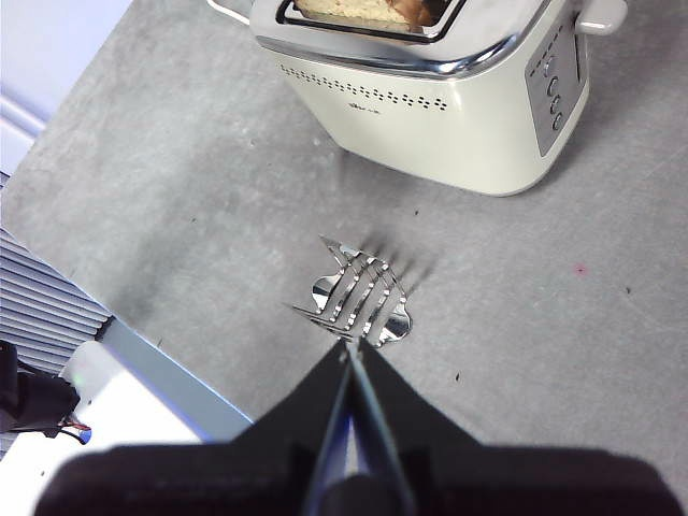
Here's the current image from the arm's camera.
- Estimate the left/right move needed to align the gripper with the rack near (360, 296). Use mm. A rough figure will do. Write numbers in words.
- right by eight millimetres
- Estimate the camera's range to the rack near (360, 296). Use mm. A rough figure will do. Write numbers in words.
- four hundred sixty-eight millimetres
